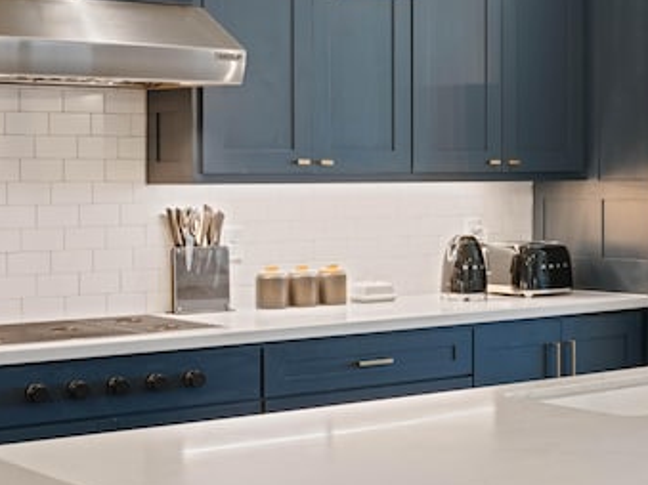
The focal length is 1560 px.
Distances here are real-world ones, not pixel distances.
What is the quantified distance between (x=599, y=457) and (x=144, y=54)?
8.00ft

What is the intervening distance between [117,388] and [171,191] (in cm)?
108

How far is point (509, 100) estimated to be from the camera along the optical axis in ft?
19.5

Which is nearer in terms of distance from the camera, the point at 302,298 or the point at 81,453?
the point at 81,453

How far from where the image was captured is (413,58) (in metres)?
5.67

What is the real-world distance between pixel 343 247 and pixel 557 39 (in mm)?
1202

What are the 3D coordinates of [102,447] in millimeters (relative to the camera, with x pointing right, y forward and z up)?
(-396, 2810, -367)

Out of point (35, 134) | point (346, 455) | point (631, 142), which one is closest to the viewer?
point (346, 455)

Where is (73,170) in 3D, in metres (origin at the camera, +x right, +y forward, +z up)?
(-0.82, 5.16, 0.24)

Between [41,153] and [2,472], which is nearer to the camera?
[2,472]

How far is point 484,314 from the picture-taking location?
17.8ft

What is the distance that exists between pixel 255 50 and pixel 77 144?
2.19 ft

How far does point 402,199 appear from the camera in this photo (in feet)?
19.8

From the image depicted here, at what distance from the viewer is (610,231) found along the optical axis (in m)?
6.07

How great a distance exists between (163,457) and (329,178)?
2.83 meters

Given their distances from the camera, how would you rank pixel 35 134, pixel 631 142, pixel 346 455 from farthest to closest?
pixel 631 142 → pixel 35 134 → pixel 346 455

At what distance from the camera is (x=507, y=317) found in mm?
5483

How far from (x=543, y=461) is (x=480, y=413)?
52 cm

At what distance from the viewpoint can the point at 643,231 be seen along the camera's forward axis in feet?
19.4

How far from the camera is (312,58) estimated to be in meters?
5.39

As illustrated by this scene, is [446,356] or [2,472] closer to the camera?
[2,472]

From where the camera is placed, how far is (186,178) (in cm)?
513

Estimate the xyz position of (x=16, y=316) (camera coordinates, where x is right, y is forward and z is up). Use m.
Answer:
(-0.99, 5.07, -0.24)
